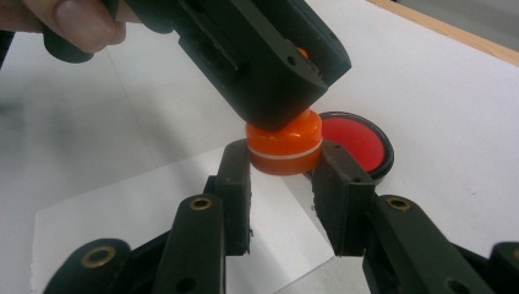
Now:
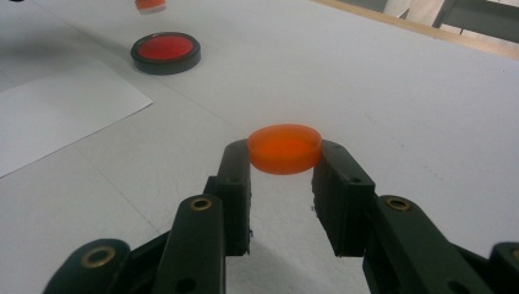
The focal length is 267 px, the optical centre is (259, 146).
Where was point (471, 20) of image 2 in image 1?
out of view
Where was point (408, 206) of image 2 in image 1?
on the gripper
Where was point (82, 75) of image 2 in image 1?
hidden
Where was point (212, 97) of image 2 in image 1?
hidden
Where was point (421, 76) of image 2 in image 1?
out of view
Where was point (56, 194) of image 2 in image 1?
out of view
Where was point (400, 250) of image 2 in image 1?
on the gripper
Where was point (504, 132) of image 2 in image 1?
out of view
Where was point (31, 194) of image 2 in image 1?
out of view
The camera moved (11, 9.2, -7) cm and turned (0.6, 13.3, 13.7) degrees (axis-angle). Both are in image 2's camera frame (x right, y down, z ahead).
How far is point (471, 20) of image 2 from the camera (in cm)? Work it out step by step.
In image 1: out of view, so can't triangulate
Depth: about 121.6 cm
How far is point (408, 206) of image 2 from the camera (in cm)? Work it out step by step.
In image 1: it moves with the camera, so can't triangulate
Depth: about 6.7 cm
